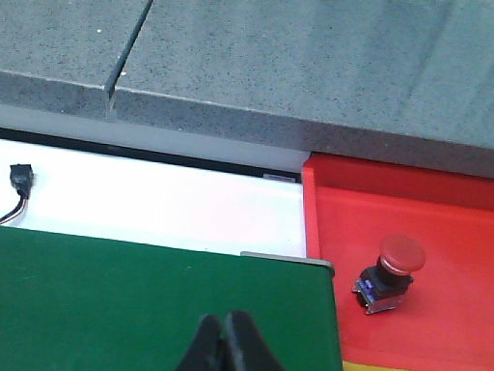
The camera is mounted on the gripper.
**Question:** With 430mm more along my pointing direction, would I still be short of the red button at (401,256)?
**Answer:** No.

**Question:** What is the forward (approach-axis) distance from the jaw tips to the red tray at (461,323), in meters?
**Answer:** 0.291m.

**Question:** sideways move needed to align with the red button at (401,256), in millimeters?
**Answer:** 145mm right.

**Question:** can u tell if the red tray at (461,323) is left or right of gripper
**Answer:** Right.

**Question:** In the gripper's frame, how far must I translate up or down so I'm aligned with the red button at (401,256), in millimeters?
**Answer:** 96mm down.

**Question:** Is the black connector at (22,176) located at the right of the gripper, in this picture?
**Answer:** No.

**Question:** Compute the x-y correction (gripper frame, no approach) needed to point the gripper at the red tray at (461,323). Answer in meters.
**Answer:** 0.220m right and 0.177m down.

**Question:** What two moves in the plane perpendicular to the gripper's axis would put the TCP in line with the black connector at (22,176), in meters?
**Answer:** 0.210m left and 0.059m down.

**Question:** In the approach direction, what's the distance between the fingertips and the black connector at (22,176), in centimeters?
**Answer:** 37.6cm.

